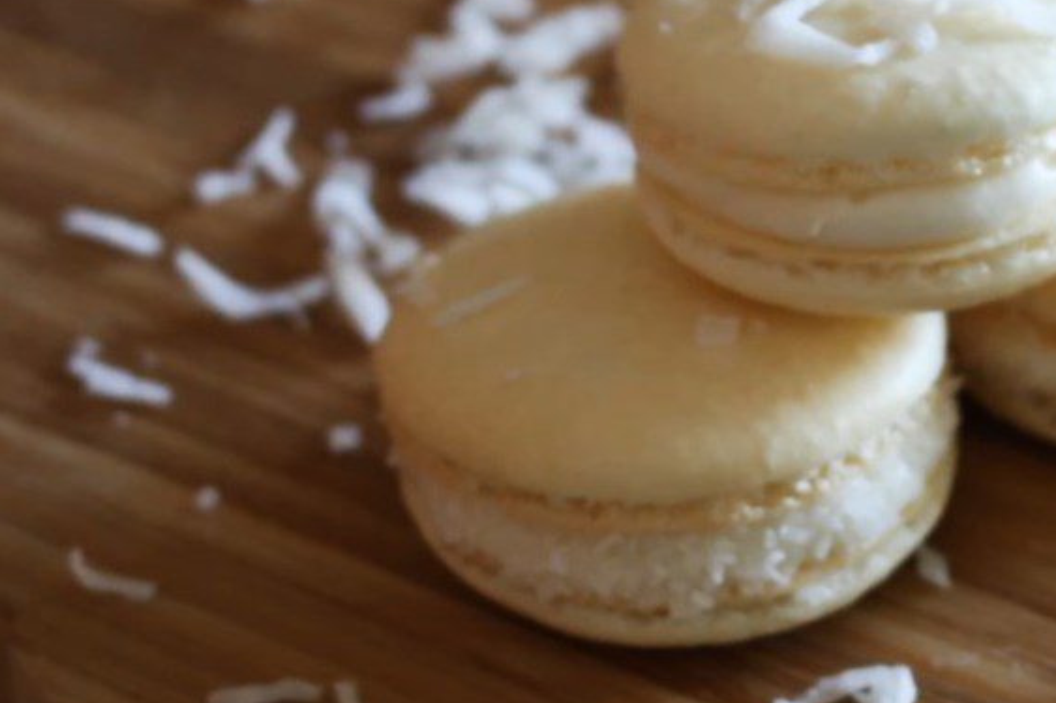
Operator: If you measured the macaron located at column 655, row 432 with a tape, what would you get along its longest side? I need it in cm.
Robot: Somewhere around 4.5 cm.
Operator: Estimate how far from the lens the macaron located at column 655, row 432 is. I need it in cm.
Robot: 26.8 cm from the camera.
